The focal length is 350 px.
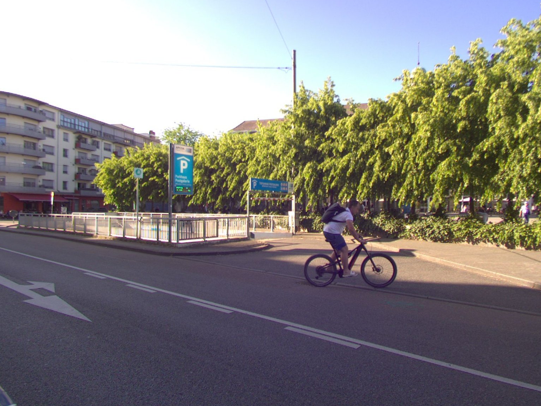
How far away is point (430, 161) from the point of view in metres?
14.4

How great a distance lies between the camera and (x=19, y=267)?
29.2 feet

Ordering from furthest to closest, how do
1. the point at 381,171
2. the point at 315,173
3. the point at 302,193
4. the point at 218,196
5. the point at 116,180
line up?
1. the point at 116,180
2. the point at 218,196
3. the point at 302,193
4. the point at 315,173
5. the point at 381,171

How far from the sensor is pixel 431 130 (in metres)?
13.3

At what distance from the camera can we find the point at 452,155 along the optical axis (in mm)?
13791

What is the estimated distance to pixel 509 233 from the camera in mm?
12466

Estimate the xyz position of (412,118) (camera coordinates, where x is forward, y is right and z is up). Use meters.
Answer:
(15.15, 6.03, 3.50)

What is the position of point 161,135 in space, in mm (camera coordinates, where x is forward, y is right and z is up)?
(53066, -16574, 9904)

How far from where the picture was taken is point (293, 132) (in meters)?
19.9

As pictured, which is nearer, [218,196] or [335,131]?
[335,131]

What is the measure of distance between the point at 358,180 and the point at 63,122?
2402 inches

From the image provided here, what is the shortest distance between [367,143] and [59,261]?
13.0 meters

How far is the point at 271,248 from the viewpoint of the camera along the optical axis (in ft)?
45.9

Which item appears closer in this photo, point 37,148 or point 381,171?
point 381,171

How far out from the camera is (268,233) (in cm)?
2043

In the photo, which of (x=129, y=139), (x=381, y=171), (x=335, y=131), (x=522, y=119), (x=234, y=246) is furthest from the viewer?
(x=129, y=139)

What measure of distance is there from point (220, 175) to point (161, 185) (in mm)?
7746

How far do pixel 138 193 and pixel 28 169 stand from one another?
103 feet

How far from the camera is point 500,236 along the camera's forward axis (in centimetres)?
1284

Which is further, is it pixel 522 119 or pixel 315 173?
pixel 315 173

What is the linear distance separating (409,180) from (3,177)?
58134 millimetres

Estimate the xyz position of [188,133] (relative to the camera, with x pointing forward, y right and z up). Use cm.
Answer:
(5458, -1283, 1054)

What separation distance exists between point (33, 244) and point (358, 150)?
1548cm
